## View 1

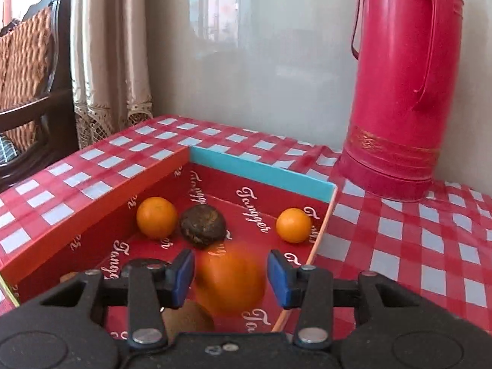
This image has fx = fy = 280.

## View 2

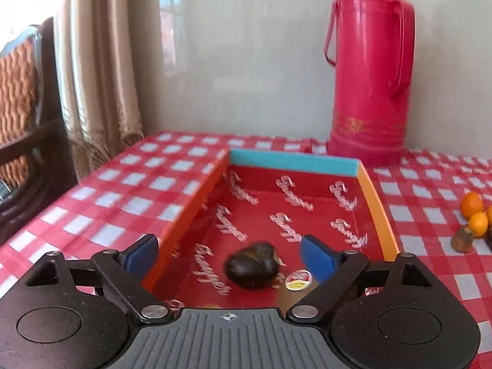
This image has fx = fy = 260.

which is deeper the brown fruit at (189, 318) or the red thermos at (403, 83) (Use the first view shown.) the red thermos
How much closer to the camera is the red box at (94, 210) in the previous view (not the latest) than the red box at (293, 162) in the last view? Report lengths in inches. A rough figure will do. 4 inches
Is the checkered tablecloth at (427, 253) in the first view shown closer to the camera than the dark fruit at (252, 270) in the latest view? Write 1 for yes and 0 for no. 0
